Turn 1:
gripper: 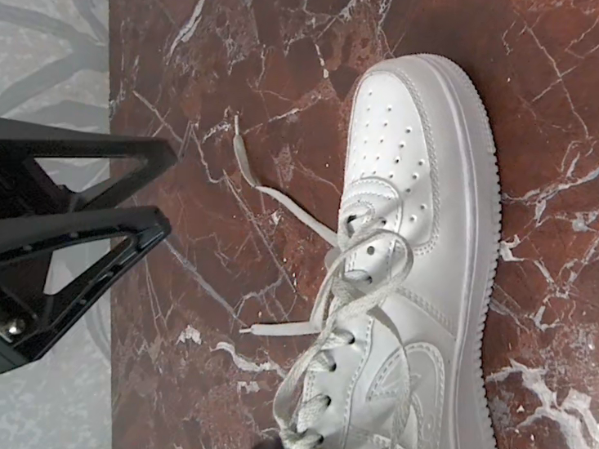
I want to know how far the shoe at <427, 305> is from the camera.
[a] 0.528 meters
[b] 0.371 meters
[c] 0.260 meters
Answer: [c] 0.260 meters
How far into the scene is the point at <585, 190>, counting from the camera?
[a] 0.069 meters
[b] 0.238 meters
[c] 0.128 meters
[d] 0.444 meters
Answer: [b] 0.238 meters
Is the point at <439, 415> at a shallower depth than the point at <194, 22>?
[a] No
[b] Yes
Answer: [b] Yes
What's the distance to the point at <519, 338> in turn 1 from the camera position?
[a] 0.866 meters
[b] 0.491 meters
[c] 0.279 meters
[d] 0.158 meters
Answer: [c] 0.279 meters
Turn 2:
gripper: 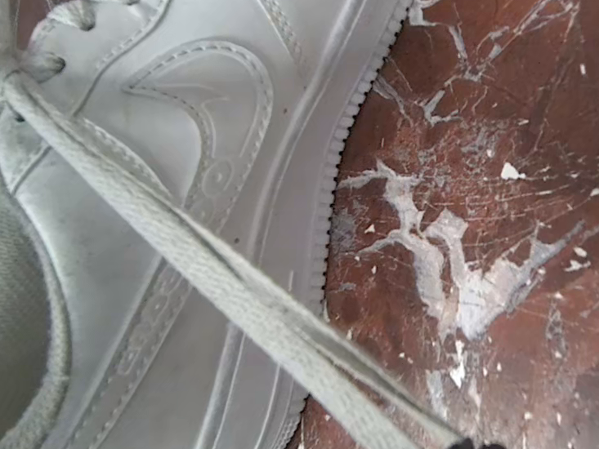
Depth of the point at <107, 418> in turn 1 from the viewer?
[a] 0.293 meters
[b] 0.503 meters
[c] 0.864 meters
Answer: [c] 0.864 meters
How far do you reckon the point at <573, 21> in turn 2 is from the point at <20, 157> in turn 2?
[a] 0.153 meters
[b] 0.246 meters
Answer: [a] 0.153 meters
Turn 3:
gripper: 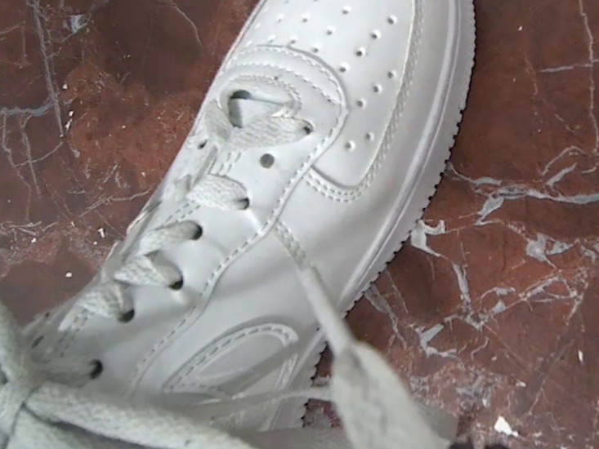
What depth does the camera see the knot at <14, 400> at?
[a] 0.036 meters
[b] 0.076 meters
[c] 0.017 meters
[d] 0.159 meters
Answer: [d] 0.159 meters
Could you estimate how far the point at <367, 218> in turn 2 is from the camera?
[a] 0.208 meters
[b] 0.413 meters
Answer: [a] 0.208 meters
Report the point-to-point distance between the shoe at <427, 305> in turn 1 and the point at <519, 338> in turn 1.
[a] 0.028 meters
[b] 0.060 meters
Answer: [b] 0.060 meters
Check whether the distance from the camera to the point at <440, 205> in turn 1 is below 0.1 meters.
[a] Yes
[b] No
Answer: [b] No
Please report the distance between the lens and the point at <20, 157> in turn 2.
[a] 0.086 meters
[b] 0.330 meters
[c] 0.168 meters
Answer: [c] 0.168 meters
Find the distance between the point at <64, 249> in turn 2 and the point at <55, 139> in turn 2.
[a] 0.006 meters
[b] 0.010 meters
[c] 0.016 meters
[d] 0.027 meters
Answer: [d] 0.027 meters
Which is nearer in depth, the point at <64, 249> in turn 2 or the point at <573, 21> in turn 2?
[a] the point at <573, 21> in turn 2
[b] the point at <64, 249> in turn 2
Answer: [a] the point at <573, 21> in turn 2
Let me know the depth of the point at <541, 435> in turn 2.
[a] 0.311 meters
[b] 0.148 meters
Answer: [b] 0.148 meters
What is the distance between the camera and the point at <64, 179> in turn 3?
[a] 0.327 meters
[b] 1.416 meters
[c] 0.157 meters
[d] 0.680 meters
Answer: [a] 0.327 meters
